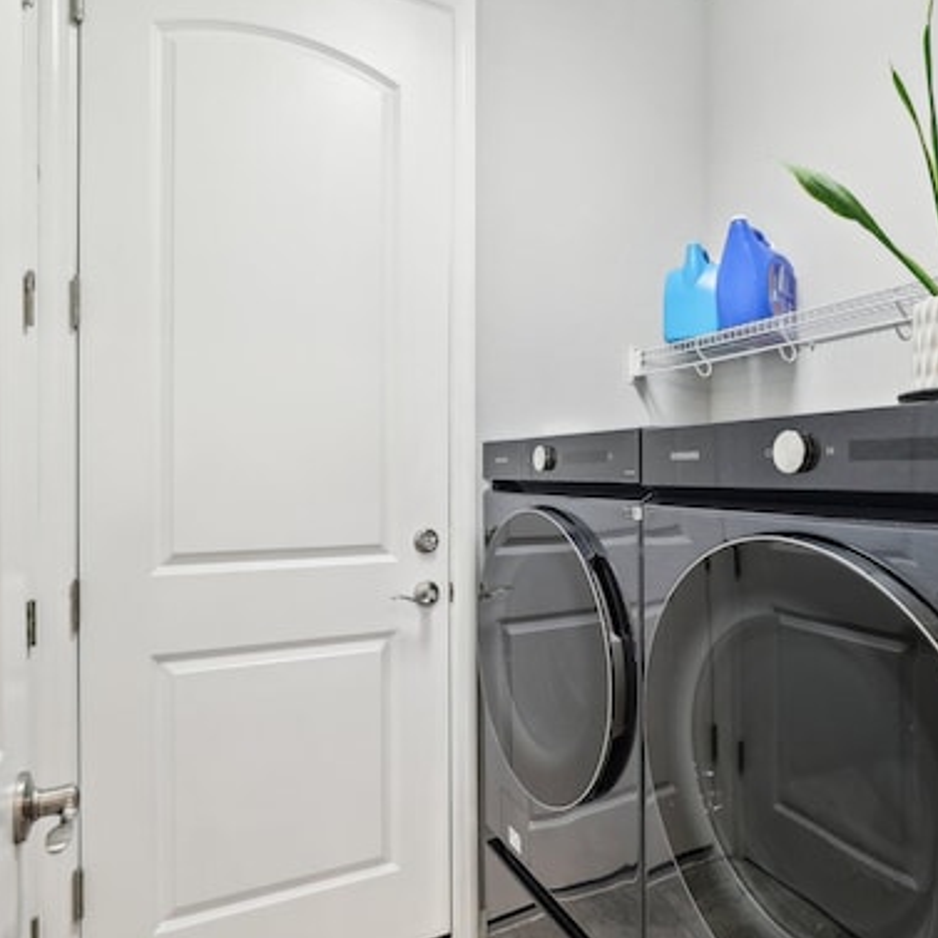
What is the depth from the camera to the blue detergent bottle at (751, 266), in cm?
182.5
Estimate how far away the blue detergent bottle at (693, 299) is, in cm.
201.4
